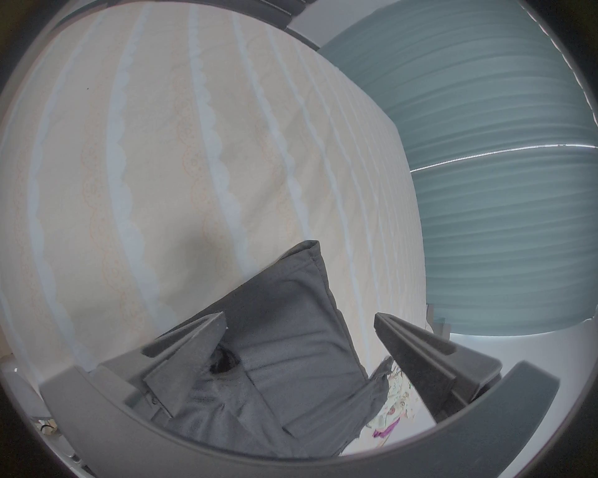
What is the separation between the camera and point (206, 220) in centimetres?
11.4

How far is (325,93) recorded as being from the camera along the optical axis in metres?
0.25

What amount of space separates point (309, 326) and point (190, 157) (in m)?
0.20

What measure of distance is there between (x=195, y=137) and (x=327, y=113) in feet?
0.80

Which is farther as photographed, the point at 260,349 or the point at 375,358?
the point at 375,358

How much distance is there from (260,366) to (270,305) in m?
0.06

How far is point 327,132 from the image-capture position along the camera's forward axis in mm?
234

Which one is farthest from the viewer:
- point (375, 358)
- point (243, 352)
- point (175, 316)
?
point (375, 358)

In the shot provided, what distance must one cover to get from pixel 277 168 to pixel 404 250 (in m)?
0.53

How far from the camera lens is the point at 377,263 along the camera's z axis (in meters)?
0.31

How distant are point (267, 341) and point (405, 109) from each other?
1.70m

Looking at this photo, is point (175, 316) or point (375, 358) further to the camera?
point (375, 358)

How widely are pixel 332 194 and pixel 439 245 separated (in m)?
1.49

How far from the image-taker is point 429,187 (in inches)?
41.60

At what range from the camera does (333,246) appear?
21.3 centimetres

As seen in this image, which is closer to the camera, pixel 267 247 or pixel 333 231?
pixel 267 247

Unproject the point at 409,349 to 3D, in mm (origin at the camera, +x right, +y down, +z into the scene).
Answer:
(49, 49, 54)

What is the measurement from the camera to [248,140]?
0.14 meters

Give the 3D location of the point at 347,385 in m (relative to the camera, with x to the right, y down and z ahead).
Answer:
(0.084, 0.251, 0.212)

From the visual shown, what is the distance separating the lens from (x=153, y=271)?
0.09 meters

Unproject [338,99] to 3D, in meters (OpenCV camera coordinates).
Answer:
(0.089, -0.314, 0.287)

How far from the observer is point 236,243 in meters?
0.13

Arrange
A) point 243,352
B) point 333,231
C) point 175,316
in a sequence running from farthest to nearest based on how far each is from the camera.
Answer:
1. point 333,231
2. point 243,352
3. point 175,316
